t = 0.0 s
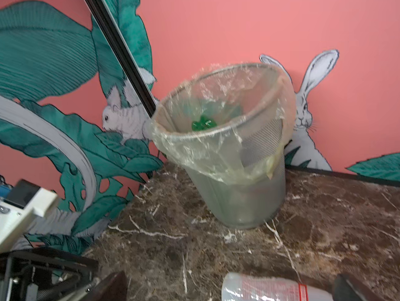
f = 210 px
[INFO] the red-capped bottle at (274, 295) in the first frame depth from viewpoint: 12.4 in
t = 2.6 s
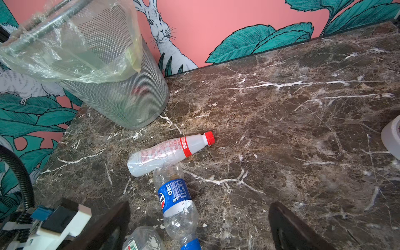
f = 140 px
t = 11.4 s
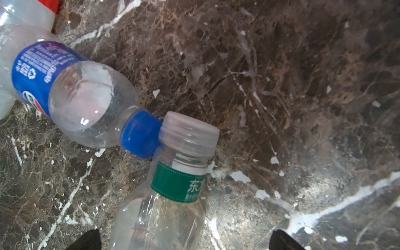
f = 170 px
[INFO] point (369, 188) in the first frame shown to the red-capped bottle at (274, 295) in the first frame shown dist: 13.0 in
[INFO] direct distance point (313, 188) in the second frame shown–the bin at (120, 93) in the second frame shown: 17.3 in
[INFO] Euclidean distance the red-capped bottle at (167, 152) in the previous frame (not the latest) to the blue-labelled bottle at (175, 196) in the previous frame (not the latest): 3.7 in
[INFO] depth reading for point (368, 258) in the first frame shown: 13.3 in
